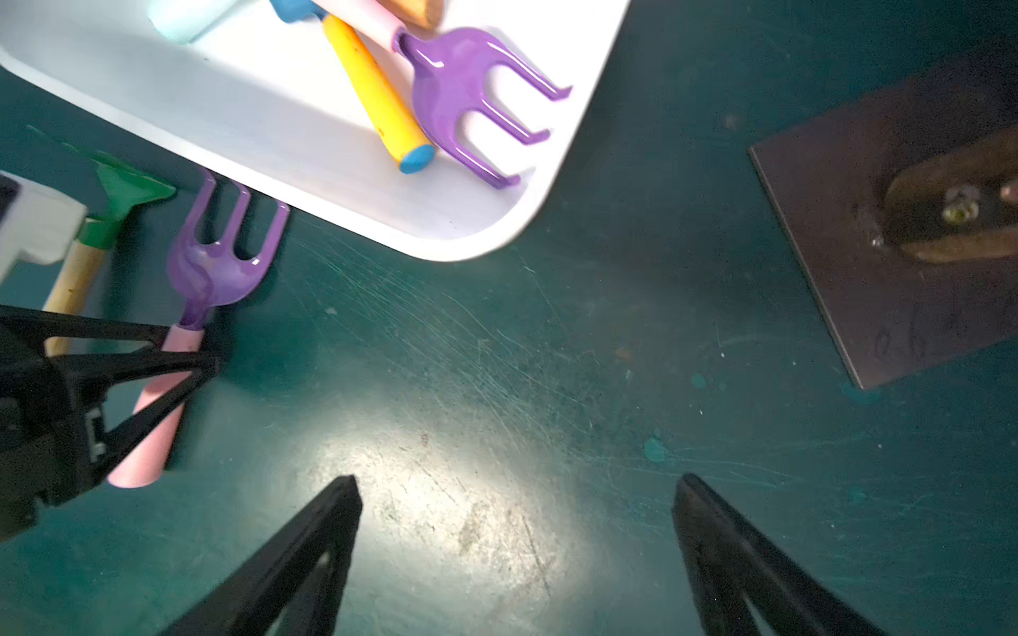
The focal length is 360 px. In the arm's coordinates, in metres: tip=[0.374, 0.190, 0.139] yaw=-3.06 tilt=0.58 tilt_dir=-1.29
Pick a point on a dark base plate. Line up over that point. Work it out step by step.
Dark base plate: at (910, 314)
Where the gripper would land: (535, 414)
Gap right in the image ~ 0.209 m
Gap up in the image ~ 0.058 m
Image right, in the arm's axes = (cos(yaw), sin(yaw)) = (cos(-3.06), sin(-3.06)) = (-0.997, -0.082)
Image up, in the arm's axes = (-sin(yaw), cos(yaw)) = (0.082, -0.997)
Move = gap right * image right + gap up * image up = 0.209 * (-0.997, -0.082) + 0.058 * (0.082, -0.997) = (-0.204, -0.075) m
Goal = tip + move = (0.374, 0.190) + (-0.204, -0.075) = (0.170, 0.115) m
Distance to move = sqrt((-0.204)**2 + (-0.075)**2) = 0.217 m
Already lined up (within 0.02 m)? 0.217 >= 0.02, so no
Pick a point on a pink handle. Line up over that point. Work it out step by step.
Pink handle: at (139, 469)
Where the gripper would land: (535, 414)
Gap right in the image ~ -0.259 m
Gap up in the image ~ -0.040 m
Image right, in the arm's axes = (cos(yaw), sin(yaw)) = (cos(-3.06), sin(-3.06)) = (-0.997, -0.082)
Image up, in the arm's axes = (-sin(yaw), cos(yaw)) = (0.082, -0.997)
Move = gap right * image right + gap up * image up = -0.259 * (-0.997, -0.082) + (-0.040) * (0.082, -0.997) = (0.255, 0.061) m
Goal = tip + move = (0.374, 0.190) + (0.255, 0.061) = (0.629, 0.251) m
Distance to move = sqrt(0.255**2 + 0.061**2) = 0.262 m
Already lined up (within 0.02 m)? 0.262 >= 0.02, so no
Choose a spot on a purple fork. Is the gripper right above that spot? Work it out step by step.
Purple fork: at (213, 279)
Where the gripper would land: (535, 414)
Gap right in the image ~ -0.223 m
Gap up in the image ~ 0.078 m
Image right, in the arm's axes = (cos(yaw), sin(yaw)) = (cos(-3.06), sin(-3.06)) = (-0.997, -0.082)
Image up, in the arm's axes = (-sin(yaw), cos(yaw)) = (0.082, -0.997)
Move = gap right * image right + gap up * image up = -0.223 * (-0.997, -0.082) + 0.078 * (0.082, -0.997) = (0.229, -0.059) m
Goal = tip + move = (0.374, 0.190) + (0.229, -0.059) = (0.603, 0.131) m
Distance to move = sqrt(0.229**2 + (-0.059)**2) = 0.236 m
Lined up (within 0.02 m)? 0.236 >= 0.02, so no
